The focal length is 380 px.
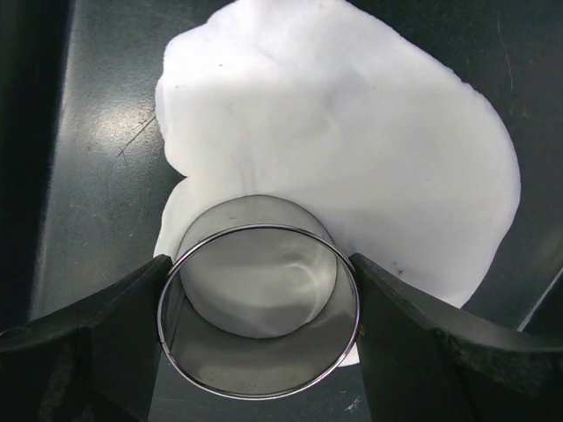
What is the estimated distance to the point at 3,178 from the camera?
5.11 inches

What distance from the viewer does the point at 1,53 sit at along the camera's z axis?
0.115 metres

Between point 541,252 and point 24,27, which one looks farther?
point 541,252

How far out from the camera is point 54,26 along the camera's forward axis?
0.120 metres

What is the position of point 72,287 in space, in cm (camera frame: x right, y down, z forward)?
(-8.9, 3.2, 15.6)

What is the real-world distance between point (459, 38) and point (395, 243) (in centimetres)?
7.4

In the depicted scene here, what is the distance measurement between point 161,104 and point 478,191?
0.377 ft

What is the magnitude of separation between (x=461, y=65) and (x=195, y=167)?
10.0cm

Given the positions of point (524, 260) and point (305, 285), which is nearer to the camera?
point (305, 285)

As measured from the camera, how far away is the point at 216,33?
12.1 cm

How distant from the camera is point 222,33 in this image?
0.121 m

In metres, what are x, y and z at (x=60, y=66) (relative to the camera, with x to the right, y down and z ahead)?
(-0.075, -0.049, 0.125)

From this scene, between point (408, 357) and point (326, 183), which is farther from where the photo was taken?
point (326, 183)

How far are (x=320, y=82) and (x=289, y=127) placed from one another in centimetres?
1.7

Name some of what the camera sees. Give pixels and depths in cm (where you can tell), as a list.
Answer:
- polished steel ring cutter (263, 374)
- soft white flat dough sheet (342, 131): 13.0 cm

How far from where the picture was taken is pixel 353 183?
0.136 meters

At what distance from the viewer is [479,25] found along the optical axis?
131mm

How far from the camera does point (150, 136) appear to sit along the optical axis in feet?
0.445
